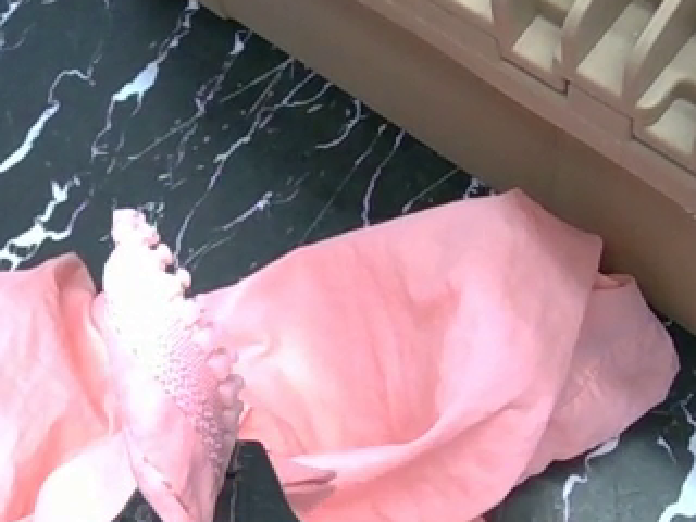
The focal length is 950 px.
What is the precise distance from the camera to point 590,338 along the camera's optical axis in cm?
34.0

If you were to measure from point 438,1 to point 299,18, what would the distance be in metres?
0.165

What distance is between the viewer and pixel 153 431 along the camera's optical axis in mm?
112

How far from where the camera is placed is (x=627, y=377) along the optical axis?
347mm

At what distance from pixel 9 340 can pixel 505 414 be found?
18.7cm

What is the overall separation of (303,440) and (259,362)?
0.031 meters

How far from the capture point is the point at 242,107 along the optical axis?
464 millimetres

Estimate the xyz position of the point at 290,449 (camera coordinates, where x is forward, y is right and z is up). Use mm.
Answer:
(317, -20, -64)

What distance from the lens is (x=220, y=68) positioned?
1.557 ft

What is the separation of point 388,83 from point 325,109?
67 millimetres

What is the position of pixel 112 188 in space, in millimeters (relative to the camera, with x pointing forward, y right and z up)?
(460, -117, 35)

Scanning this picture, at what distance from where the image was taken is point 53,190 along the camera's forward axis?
46.7 centimetres

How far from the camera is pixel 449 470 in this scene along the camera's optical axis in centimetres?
29.9

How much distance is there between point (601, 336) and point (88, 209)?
0.252 meters

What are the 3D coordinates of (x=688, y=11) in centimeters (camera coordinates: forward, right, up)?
(20.5, 6.9, 5.0)

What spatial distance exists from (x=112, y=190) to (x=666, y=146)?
303 mm

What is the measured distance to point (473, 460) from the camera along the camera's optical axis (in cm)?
29.9

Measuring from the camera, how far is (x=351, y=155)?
44.1cm
